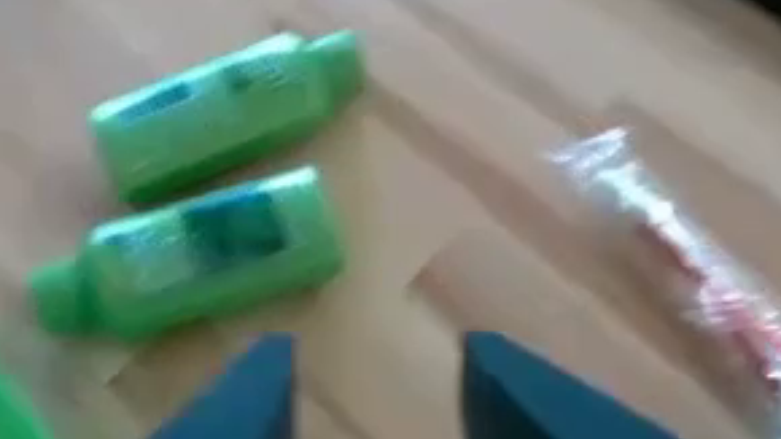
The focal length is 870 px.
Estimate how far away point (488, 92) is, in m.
0.325
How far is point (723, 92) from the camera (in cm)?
32.2
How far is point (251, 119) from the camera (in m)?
0.296
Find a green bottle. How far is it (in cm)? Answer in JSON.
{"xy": [187, 262], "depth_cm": 27.0}
